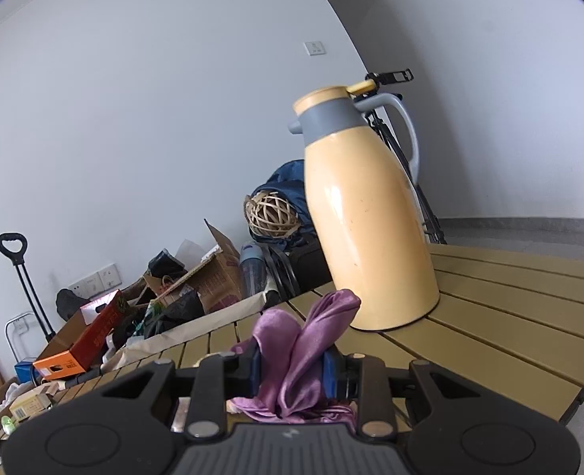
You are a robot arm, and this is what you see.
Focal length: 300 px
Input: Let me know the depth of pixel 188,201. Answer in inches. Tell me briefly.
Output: The z-distance from the camera to pixel 188,201 is 44.4 in.
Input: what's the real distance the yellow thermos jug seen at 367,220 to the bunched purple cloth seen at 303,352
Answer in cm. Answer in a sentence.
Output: Going straight from the yellow thermos jug seen at 367,220 to the bunched purple cloth seen at 303,352 covers 24.9 cm.
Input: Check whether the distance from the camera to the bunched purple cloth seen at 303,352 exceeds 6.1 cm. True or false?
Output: True.
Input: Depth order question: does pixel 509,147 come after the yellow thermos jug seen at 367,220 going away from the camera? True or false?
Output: True.
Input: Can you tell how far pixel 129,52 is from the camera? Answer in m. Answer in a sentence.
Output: From the viewpoint of this photo, pixel 129,52 is 1.042 m away.
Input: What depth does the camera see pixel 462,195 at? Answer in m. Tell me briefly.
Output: The depth of pixel 462,195 is 2.267 m.
